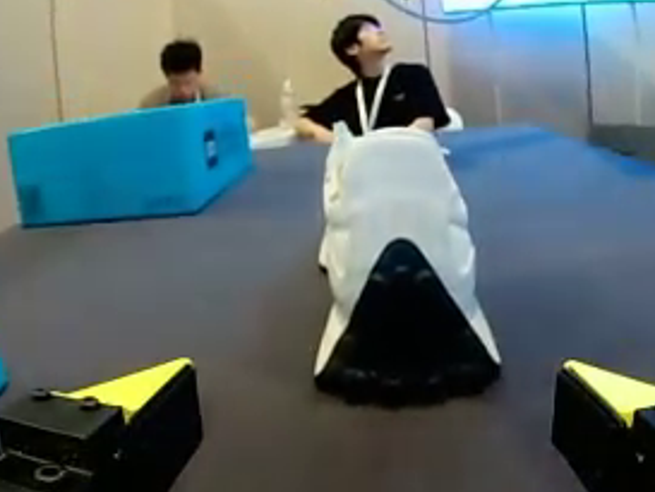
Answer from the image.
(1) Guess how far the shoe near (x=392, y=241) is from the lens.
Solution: 0.21 m
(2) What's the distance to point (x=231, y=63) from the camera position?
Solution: 2.68 m
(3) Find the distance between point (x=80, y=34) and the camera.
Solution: 2.35 m
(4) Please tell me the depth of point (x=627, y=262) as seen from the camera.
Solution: 0.34 m
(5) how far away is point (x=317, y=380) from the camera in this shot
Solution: 0.25 m
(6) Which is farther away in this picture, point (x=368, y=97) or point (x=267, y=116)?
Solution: Point (x=267, y=116)
